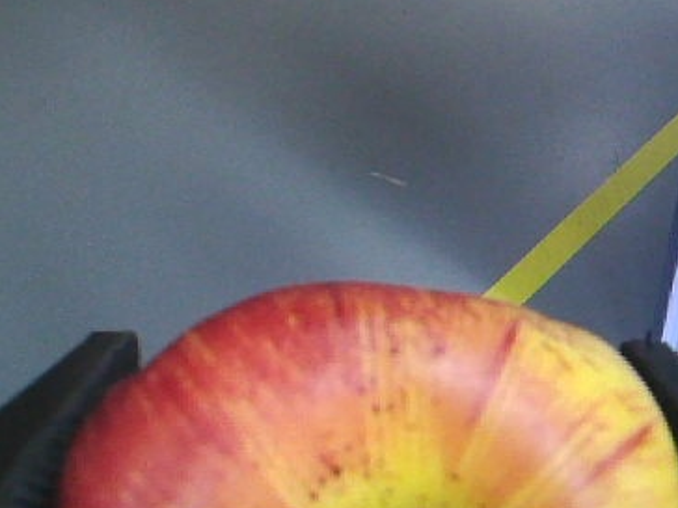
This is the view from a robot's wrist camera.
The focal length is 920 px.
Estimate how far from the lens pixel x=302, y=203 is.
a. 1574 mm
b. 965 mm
a
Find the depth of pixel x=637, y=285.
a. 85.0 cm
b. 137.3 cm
b
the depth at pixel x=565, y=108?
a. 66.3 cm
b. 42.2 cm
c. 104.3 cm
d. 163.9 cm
d
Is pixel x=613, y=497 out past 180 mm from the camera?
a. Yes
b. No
b
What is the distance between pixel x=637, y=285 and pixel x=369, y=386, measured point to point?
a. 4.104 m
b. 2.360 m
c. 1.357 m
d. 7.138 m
c
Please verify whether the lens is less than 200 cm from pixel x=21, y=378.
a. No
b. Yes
b
